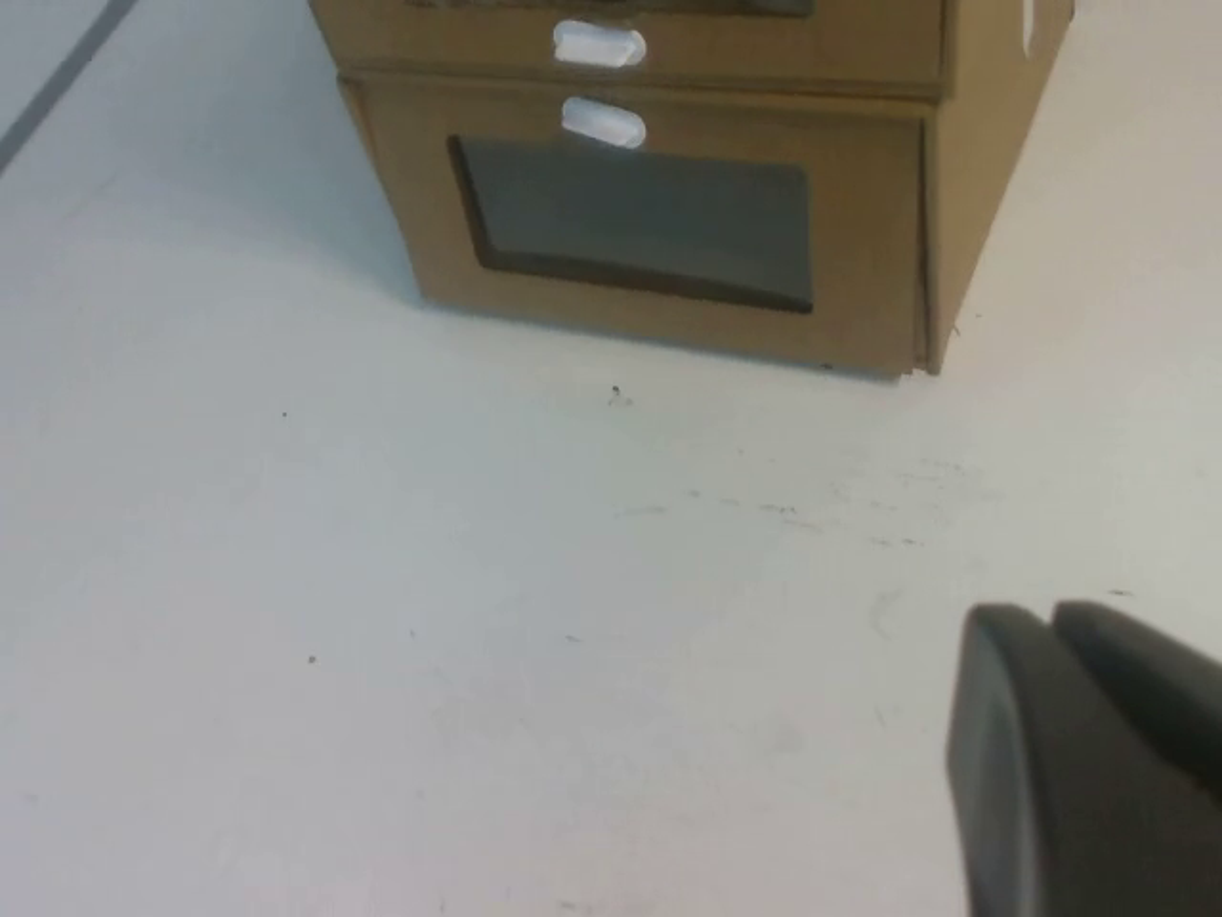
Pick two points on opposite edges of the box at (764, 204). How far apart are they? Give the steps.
Actual span ≈ 31.3 cm
Edges: (409, 243), (1007, 179)
Span in pixels = √((1007 − 409)² + (243 − 179)²) = 601 px
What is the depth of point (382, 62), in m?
0.530
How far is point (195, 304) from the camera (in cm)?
72.0
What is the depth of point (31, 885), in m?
0.477
